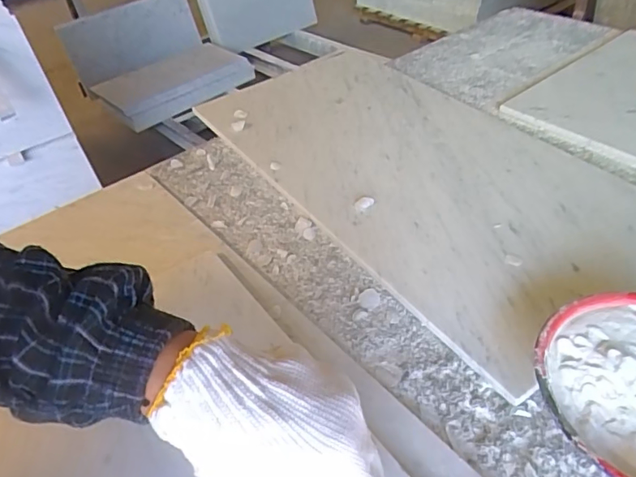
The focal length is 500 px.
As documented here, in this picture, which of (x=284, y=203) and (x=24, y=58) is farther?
(x=24, y=58)

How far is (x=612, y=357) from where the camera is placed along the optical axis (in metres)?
0.352

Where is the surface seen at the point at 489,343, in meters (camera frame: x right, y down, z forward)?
(0.141, 0.086, 0.405)

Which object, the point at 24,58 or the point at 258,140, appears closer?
the point at 258,140

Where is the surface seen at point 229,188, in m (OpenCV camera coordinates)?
(-0.108, -0.061, 0.614)

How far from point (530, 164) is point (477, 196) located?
90 millimetres

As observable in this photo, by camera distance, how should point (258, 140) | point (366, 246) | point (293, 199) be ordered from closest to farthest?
point (366, 246) < point (293, 199) < point (258, 140)

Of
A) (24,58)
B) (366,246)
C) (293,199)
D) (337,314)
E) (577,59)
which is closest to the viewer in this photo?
(337,314)

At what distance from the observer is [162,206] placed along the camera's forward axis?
1.923ft

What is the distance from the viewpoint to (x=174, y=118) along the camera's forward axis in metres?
1.899

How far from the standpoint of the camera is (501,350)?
0.399 meters

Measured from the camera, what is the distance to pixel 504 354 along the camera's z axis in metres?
0.396

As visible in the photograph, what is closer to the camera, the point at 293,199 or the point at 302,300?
the point at 302,300

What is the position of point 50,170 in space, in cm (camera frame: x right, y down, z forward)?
(-71.4, -18.1, 136.1)

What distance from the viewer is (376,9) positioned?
239.9 cm

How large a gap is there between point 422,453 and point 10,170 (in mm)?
1336

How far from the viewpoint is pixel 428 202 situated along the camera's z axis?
0.539 m

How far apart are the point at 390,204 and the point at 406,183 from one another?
3.9 cm

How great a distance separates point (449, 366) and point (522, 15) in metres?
0.790

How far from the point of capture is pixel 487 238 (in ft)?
1.608

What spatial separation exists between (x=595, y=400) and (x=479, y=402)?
8.1 cm

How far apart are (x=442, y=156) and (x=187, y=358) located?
0.438 meters

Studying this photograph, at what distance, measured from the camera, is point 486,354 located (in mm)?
400
